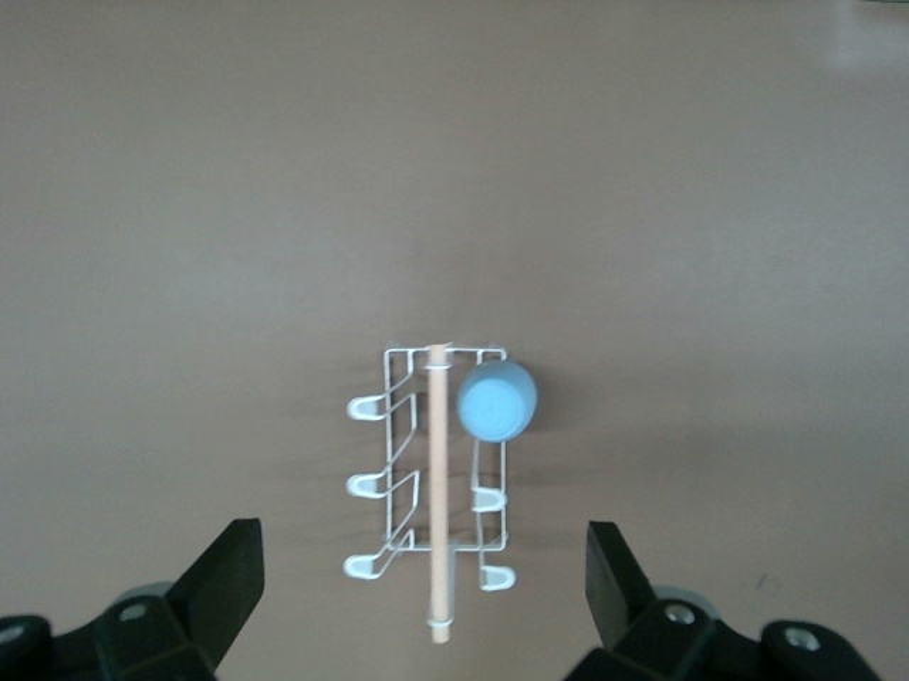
side offset the cup = Right by 4.1 cm
fingertips → the wooden dowel = 28.9 cm
